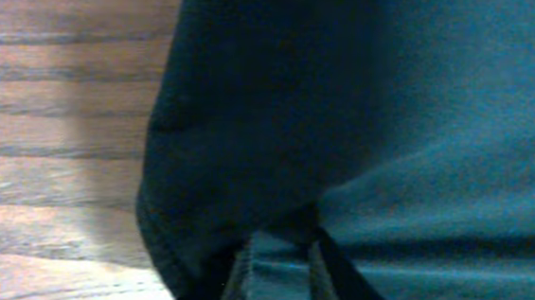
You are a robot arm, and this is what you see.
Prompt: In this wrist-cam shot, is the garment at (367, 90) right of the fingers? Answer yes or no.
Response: Yes

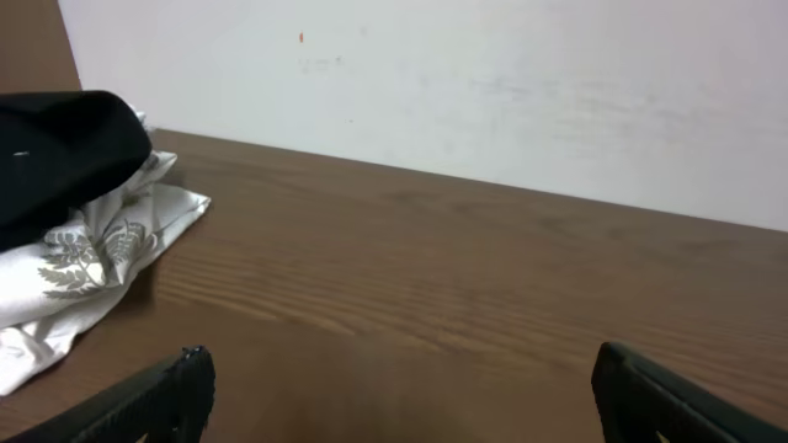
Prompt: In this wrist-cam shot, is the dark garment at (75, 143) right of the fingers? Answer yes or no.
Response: No

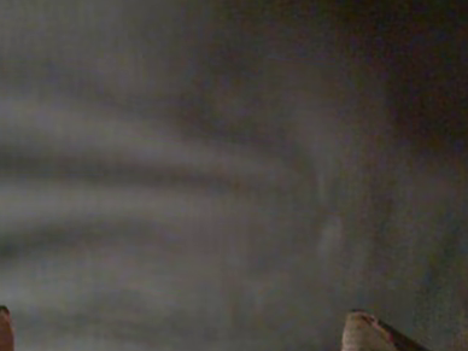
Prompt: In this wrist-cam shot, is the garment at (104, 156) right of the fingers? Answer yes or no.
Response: No

